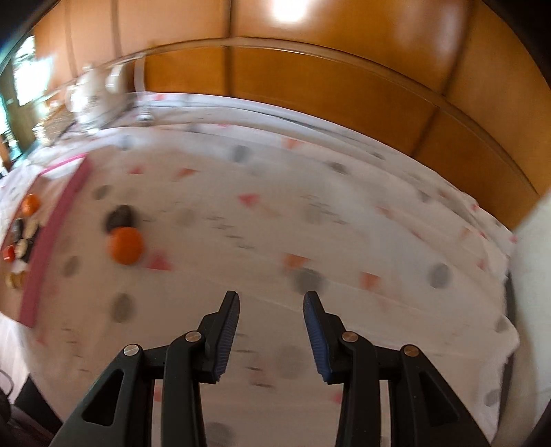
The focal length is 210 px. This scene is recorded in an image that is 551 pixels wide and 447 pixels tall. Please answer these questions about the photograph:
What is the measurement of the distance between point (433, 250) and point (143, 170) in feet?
1.326

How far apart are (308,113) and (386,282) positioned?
319 millimetres

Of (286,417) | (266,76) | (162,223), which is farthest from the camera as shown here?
(266,76)

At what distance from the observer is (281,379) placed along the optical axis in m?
0.150

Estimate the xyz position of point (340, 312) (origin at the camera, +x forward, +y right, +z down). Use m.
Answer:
(0.186, 0.066, 0.069)

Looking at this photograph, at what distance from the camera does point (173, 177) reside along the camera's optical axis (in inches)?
10.23

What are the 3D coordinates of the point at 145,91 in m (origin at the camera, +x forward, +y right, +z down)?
(0.384, -0.334, -0.395)

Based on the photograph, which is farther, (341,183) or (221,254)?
(341,183)

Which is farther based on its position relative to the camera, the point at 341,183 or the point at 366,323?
the point at 341,183

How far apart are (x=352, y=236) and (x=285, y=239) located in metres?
0.081

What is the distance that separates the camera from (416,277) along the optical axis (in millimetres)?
203

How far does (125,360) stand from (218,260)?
15.1 cm

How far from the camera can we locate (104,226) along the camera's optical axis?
20.6 centimetres

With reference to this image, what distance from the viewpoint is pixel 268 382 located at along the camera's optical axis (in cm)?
14.8

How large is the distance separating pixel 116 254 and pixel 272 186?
19.9 cm

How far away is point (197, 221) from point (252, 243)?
2.67 inches

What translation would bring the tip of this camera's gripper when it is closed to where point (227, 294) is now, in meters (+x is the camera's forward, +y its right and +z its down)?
(-0.018, -0.025, -0.007)

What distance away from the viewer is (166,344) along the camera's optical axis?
0.154 m

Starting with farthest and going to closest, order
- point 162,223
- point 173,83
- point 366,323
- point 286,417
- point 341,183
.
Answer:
point 173,83 > point 341,183 > point 162,223 > point 366,323 > point 286,417

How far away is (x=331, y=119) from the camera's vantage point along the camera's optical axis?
0.332m

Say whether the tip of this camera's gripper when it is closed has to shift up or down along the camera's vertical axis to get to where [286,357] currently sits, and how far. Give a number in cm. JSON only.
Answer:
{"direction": "down", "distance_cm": 6.4}

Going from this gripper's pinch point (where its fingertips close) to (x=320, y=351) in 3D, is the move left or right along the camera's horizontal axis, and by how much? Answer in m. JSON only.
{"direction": "right", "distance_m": 0.019}

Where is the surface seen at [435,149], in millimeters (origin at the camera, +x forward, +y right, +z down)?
(277, 304, -168)

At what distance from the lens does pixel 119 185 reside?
0.243 m

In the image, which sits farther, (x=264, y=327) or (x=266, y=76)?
(x=266, y=76)

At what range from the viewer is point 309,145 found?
267 mm

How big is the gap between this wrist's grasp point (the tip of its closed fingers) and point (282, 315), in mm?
62
